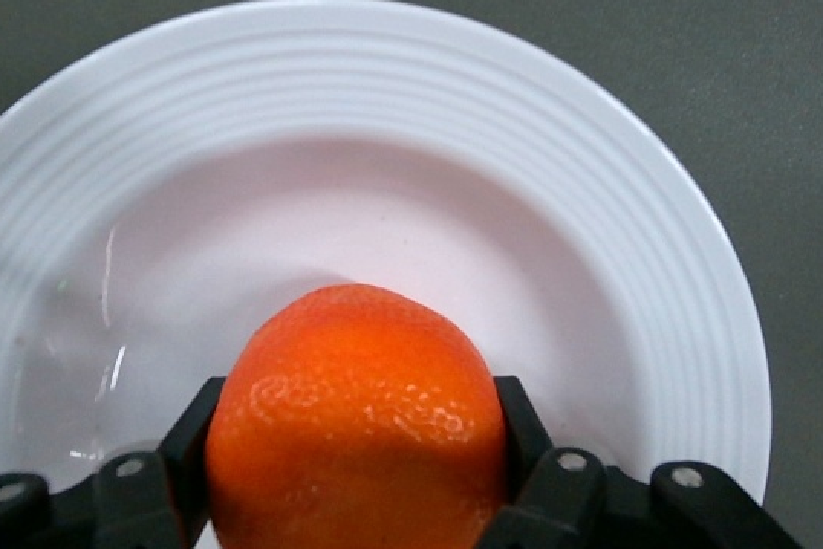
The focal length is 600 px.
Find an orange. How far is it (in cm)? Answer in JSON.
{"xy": [354, 416], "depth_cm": 11.3}
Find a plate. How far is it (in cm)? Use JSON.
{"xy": [369, 89], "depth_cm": 13.8}
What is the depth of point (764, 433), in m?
0.154
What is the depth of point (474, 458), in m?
0.117
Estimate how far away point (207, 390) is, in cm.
14.8
